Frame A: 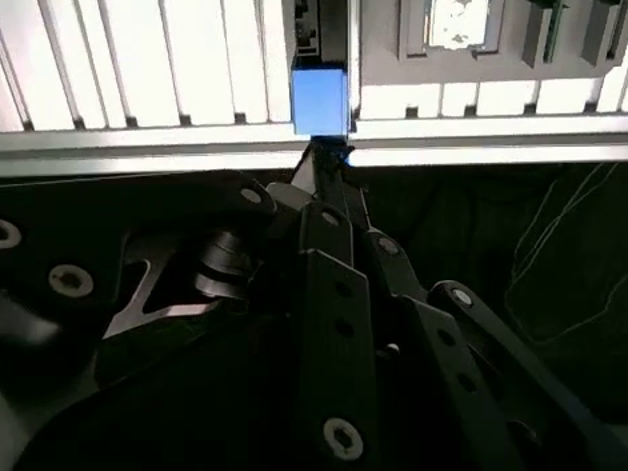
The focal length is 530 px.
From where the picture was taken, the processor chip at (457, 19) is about thirty-one centimetres away.
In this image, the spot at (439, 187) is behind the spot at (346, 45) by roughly one hundred thirteen centimetres.
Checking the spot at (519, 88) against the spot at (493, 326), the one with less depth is the spot at (493, 326).
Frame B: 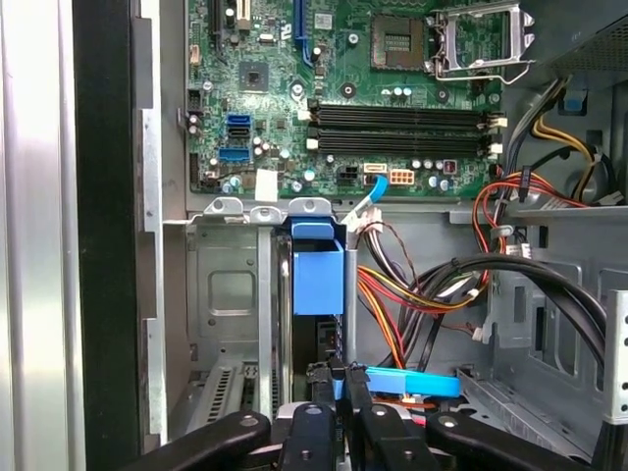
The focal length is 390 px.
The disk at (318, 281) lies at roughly sixteen centimetres from the camera.
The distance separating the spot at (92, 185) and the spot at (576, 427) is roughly twenty-nine centimetres.
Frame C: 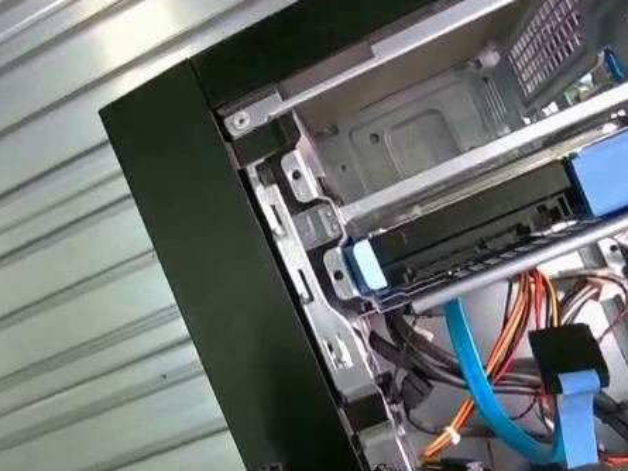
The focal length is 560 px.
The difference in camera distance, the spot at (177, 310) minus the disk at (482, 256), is seventeen centimetres.
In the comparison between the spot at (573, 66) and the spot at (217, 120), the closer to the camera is the spot at (217, 120).
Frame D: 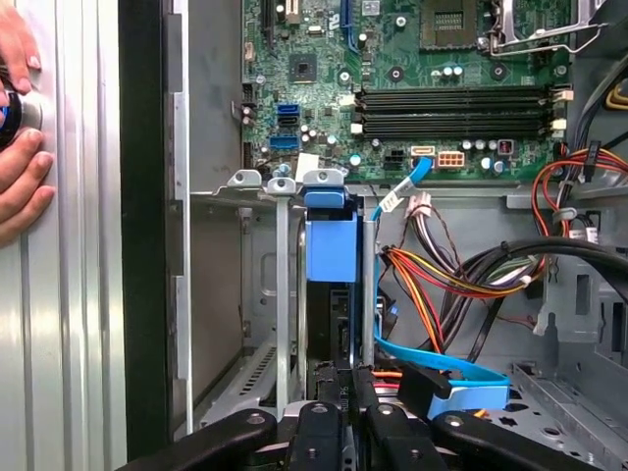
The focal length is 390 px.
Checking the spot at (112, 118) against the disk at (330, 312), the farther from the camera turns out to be the spot at (112, 118).
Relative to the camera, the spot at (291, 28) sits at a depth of thirty centimetres.
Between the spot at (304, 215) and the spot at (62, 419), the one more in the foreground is the spot at (304, 215).
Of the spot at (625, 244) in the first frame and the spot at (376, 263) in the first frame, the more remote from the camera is the spot at (625, 244) in the first frame.
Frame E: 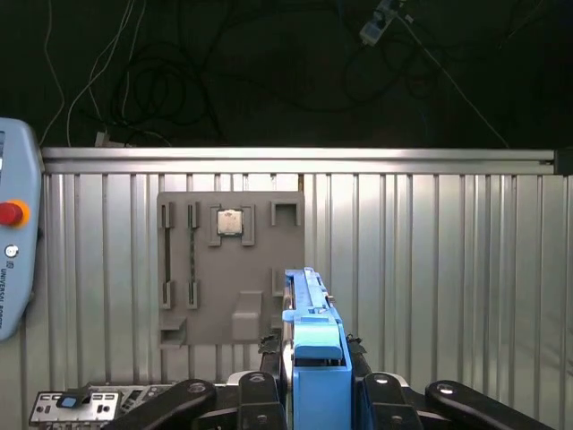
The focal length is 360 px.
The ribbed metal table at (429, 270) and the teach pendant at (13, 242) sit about fifty-seven centimetres from each other.
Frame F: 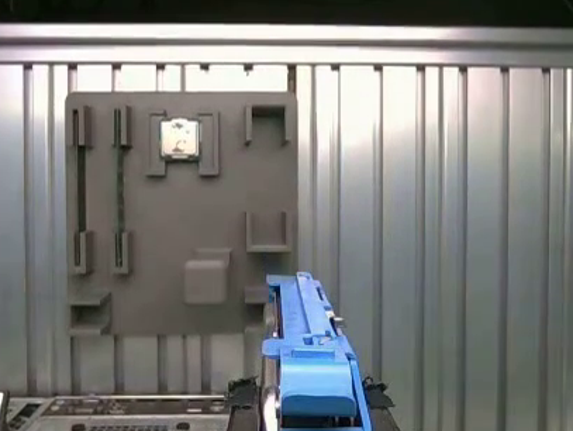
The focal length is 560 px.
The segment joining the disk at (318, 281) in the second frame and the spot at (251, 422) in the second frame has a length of seven centimetres.
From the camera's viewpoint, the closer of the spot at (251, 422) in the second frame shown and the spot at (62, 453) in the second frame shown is the spot at (251, 422) in the second frame shown.
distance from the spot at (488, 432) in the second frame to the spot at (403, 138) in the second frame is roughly twenty-three centimetres
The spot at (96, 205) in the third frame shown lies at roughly thirty-six centimetres from the camera.
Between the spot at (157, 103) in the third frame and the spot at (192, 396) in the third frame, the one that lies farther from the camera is the spot at (192, 396) in the third frame.
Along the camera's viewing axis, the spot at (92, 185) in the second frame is thirteen centimetres out.
